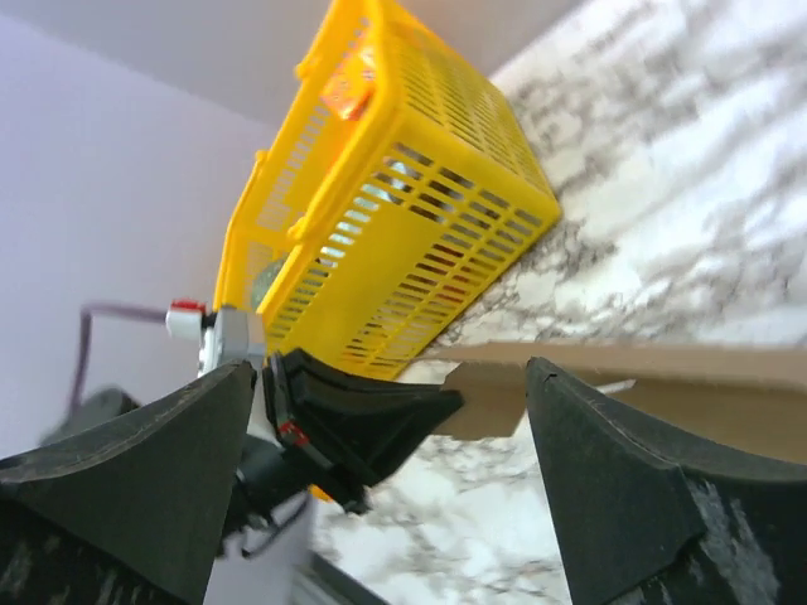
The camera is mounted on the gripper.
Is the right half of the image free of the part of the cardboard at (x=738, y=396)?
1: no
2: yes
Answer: 1
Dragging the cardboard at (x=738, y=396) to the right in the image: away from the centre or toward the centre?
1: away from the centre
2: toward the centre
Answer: 1
